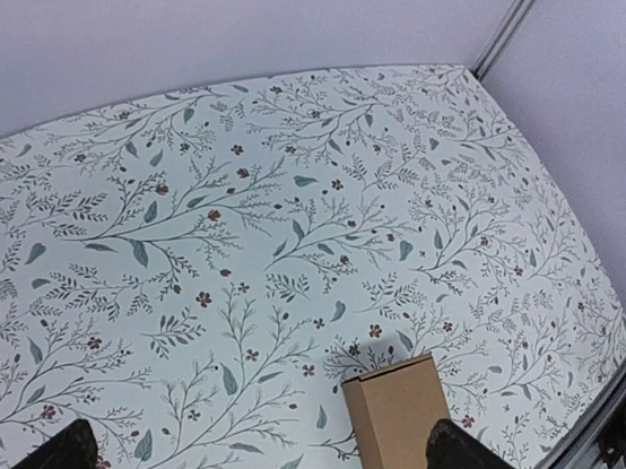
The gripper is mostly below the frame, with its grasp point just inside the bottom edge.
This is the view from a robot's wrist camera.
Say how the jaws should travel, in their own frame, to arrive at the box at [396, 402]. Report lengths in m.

right by 0.131 meters, then down by 0.191 meters, then forward by 0.185 meters

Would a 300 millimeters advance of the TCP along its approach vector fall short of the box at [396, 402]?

no

